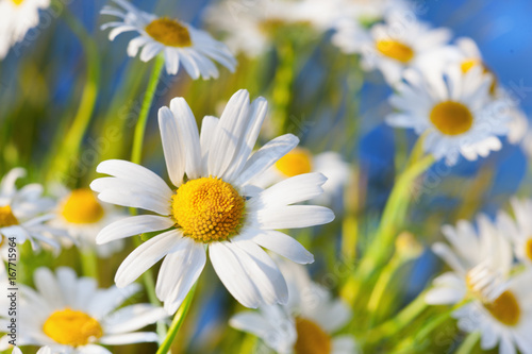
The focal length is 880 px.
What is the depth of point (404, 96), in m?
0.262
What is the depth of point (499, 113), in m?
0.256
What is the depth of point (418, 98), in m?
0.265
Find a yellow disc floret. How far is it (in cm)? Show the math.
Location: (208, 209)
Edge pixels: (172, 201), (243, 217)
Size in pixels = sqrt((243 - 172)^2 + (217 - 201)^2) = 73 px
True size ≈ 1.5 cm
Distance from the camera = focal length * true size / size in pixels = 880 * 1.5 / 73 = 18.1 cm
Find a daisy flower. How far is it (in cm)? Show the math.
Location: (212, 205)
Edge pixels: (99, 197), (331, 212)
Size in pixels = sqrt((331 - 99)^2 + (212 - 197)^2) = 232 px
True size ≈ 4.7 cm
Distance from the camera = focal length * true size / size in pixels = 880 * 4.7 / 232 = 17.8 cm
